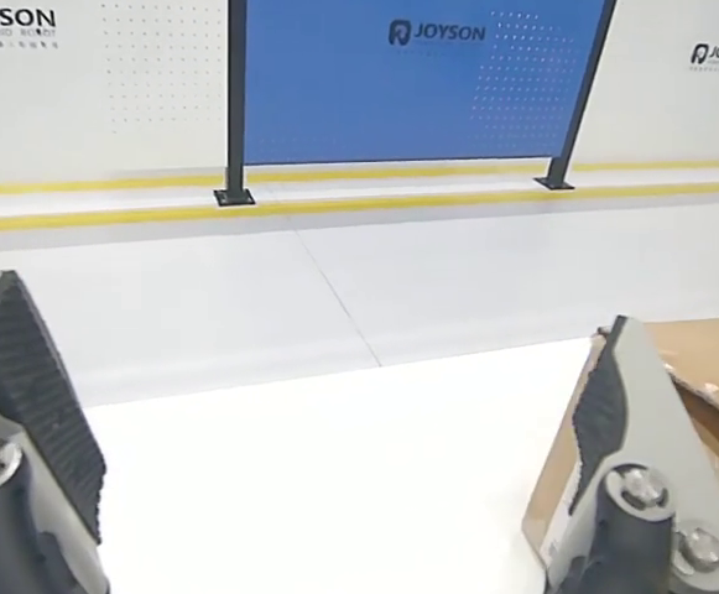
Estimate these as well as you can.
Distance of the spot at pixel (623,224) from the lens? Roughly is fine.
Looks like 234 centimeters.

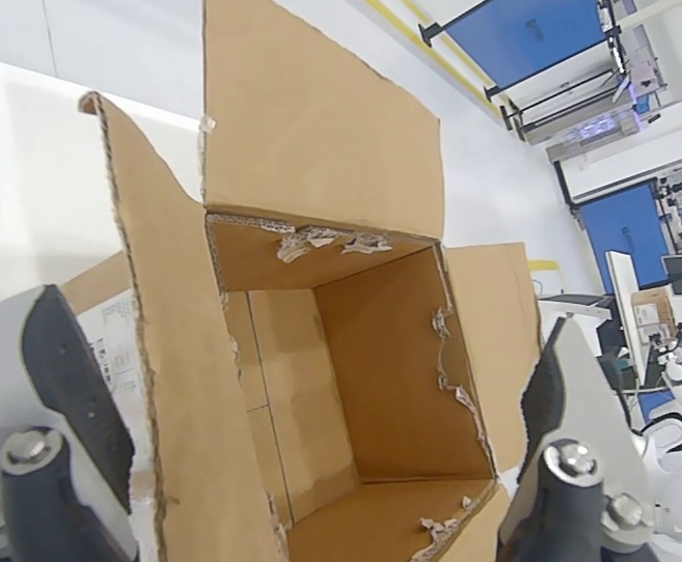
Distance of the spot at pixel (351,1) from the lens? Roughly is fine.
Looks like 245 centimeters.

